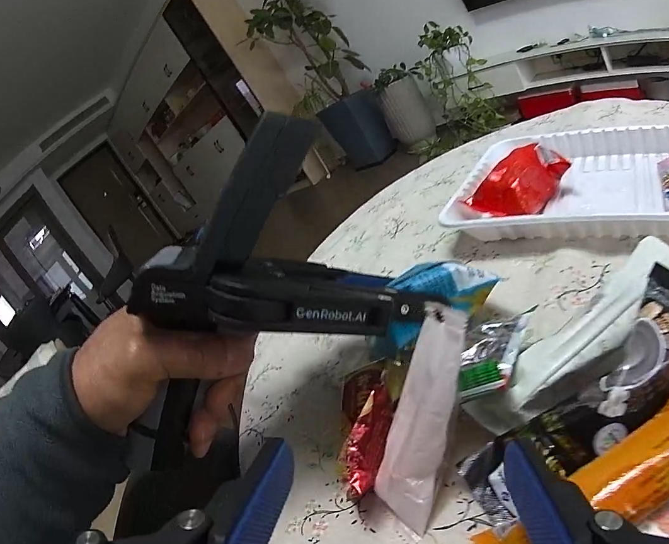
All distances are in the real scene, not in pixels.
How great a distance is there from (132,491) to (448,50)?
2.332 meters

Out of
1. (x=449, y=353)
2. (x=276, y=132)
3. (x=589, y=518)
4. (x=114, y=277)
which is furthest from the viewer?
(x=114, y=277)

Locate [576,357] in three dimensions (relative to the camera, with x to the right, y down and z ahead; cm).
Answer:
(10.6, 3.4, 14.2)

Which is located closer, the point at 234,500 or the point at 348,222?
the point at 234,500

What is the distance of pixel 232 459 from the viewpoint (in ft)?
0.890

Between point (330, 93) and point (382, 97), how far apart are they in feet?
1.669

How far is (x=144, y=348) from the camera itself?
17.5cm

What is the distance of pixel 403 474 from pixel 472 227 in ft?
0.691

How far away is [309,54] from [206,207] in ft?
8.381

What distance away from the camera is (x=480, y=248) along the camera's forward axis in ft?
1.056

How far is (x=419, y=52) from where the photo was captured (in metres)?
2.145

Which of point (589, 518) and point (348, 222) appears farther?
point (348, 222)

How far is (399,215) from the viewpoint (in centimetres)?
47.5

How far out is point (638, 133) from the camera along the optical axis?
0.294 meters

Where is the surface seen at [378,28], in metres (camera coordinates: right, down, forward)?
(0.213, -1.633, 2.191)

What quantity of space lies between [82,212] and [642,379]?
5.644 meters

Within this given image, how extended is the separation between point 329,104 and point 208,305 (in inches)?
109.80

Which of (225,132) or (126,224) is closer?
(225,132)

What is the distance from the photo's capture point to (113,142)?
4826 mm

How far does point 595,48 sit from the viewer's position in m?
1.449

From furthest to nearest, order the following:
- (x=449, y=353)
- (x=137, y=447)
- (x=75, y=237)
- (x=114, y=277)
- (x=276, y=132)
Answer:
(x=75, y=237) → (x=114, y=277) → (x=137, y=447) → (x=276, y=132) → (x=449, y=353)

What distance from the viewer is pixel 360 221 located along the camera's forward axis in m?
0.531

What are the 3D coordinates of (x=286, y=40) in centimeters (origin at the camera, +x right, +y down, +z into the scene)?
(-40.1, -167.9, 241.4)
